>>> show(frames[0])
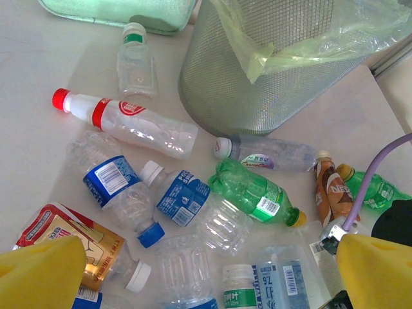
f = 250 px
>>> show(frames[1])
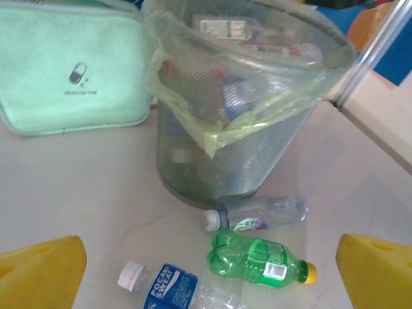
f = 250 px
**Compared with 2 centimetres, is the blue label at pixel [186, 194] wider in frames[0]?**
yes

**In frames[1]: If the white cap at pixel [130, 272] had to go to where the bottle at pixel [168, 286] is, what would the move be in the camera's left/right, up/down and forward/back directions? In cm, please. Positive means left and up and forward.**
[-4.8, -0.7, -2.0]

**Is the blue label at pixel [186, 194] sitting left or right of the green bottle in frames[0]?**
left

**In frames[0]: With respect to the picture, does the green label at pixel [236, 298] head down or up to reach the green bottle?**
up

